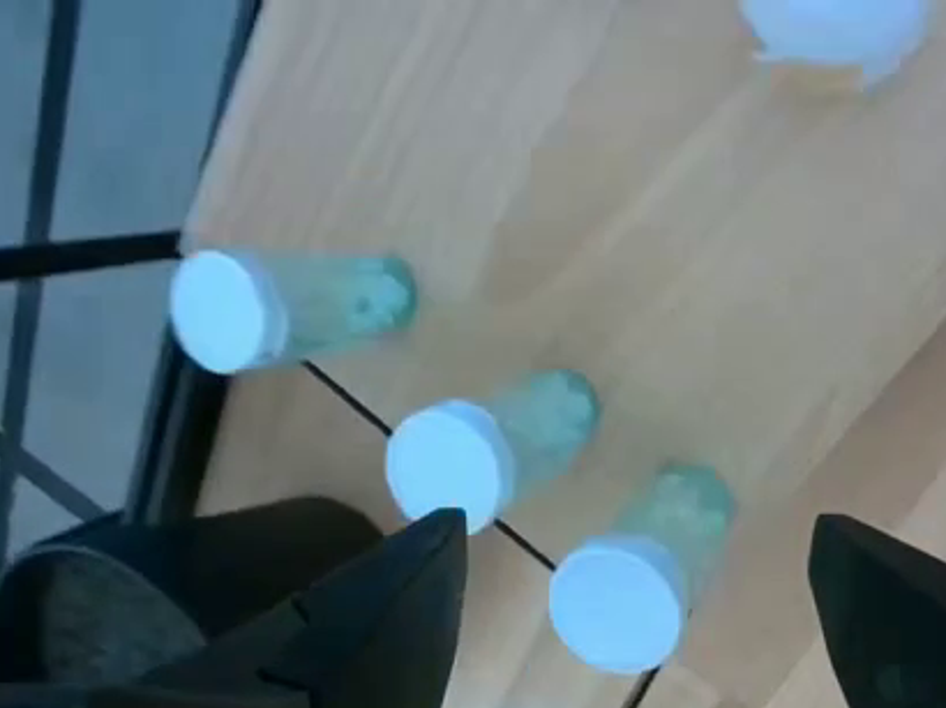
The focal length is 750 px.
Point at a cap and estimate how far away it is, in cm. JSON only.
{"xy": [617, 591], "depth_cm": 13.8}
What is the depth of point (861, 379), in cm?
17.2
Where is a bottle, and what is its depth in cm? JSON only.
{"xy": [268, 310], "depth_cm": 15.6}
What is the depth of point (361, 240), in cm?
21.0
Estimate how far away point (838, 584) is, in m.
0.096
